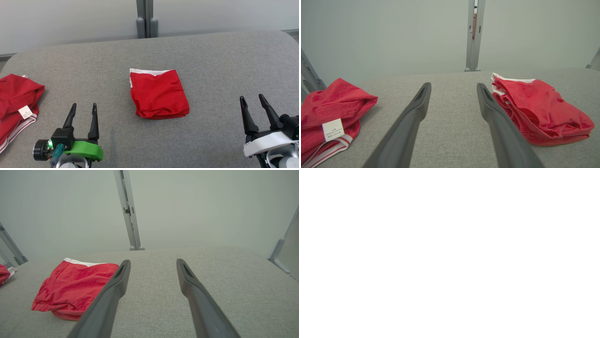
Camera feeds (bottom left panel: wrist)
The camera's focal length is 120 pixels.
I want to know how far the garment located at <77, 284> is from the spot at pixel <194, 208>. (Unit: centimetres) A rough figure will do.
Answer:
It comes to 66 centimeters.
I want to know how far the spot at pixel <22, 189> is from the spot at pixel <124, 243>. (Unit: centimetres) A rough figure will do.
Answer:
It comes to 74 centimeters.
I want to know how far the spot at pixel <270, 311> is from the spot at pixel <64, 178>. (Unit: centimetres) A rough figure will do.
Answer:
It comes to 101 centimeters.
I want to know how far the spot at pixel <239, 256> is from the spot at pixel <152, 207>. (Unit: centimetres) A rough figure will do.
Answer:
It comes to 49 centimeters.
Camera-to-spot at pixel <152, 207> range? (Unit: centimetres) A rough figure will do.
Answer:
I'd say 67 centimeters.
